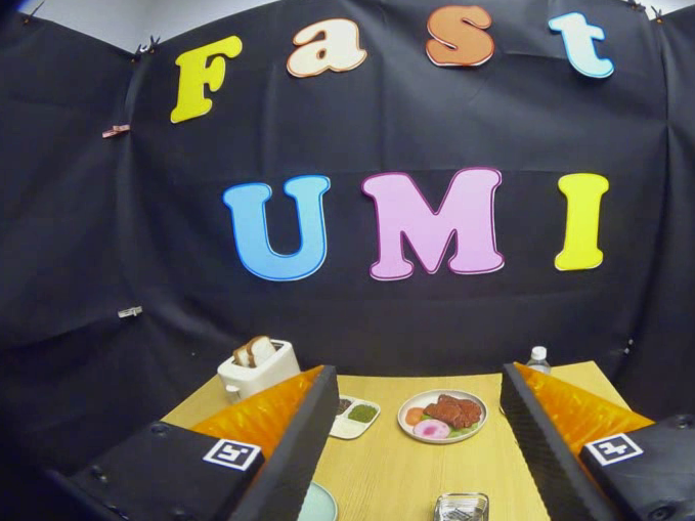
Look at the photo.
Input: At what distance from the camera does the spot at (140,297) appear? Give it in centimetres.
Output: about 110.7 centimetres
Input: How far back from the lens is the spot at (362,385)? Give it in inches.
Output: about 36.4 inches
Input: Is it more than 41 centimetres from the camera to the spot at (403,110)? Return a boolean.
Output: true
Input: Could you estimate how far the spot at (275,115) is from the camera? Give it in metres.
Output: about 0.892 metres
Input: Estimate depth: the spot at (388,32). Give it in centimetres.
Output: about 76.3 centimetres
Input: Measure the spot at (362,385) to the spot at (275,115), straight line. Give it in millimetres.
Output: about 935 millimetres
